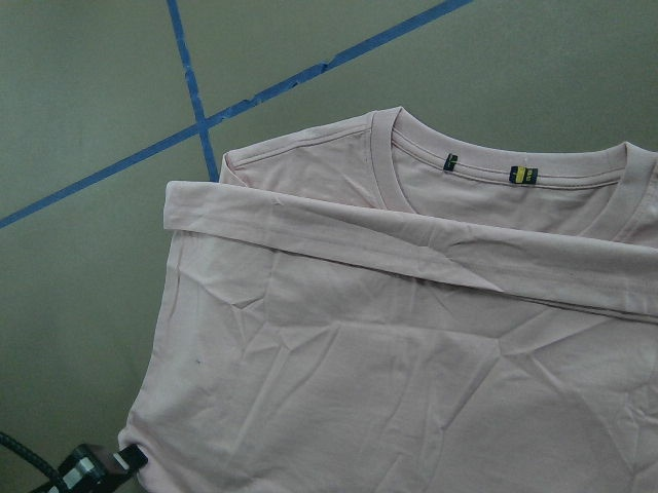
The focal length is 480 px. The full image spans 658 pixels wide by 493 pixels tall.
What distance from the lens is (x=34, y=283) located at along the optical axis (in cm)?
49.5

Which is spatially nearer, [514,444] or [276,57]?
[514,444]

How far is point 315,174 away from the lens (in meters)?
0.383

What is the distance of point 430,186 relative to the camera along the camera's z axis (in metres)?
0.351

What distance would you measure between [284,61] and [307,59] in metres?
0.022

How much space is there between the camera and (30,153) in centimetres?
51.4

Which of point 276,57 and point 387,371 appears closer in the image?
point 387,371

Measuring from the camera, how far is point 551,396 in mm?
309

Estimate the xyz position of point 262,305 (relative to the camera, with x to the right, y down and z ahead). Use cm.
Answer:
(-5.6, 5.0, 39.3)

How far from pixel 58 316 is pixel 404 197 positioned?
36.9 centimetres

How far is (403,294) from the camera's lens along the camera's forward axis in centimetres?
35.1

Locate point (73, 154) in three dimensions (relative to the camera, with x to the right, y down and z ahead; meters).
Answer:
(-0.265, -0.093, 0.489)

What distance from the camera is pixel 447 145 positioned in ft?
1.144

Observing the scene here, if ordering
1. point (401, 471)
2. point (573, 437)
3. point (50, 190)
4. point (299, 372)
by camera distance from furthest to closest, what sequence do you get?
point (50, 190), point (299, 372), point (401, 471), point (573, 437)

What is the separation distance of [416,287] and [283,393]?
5.42 inches

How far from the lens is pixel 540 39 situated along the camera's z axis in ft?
1.087

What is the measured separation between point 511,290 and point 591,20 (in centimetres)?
19.1

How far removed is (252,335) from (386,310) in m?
0.116

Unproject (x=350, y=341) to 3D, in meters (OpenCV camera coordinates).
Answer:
(0.015, 0.074, 0.363)

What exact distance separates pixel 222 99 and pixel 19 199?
0.887ft

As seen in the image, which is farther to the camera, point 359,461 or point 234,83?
point 234,83

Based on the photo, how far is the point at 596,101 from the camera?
31.5cm

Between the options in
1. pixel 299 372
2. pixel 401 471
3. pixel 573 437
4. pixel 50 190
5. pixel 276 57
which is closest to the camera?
pixel 573 437
